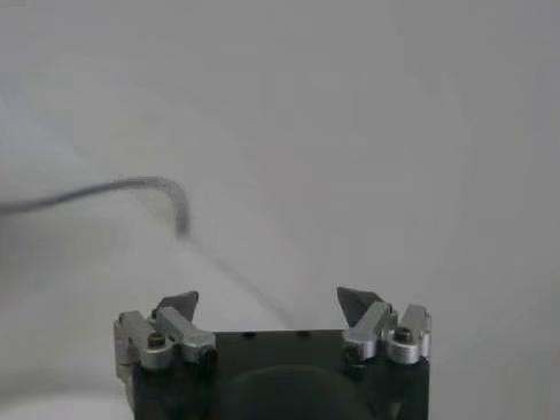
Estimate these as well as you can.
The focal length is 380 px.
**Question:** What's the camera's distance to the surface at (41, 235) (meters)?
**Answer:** Roughly 0.421 meters

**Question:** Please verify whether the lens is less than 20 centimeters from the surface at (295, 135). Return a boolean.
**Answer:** False

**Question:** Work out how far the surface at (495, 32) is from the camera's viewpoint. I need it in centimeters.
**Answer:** Roughly 30.4 centimeters

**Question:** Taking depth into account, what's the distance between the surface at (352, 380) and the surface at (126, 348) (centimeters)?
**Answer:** Roughly 9.3 centimeters

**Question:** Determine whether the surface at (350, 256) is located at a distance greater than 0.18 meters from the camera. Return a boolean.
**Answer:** True

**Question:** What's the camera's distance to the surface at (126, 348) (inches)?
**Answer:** Roughly 6.1 inches

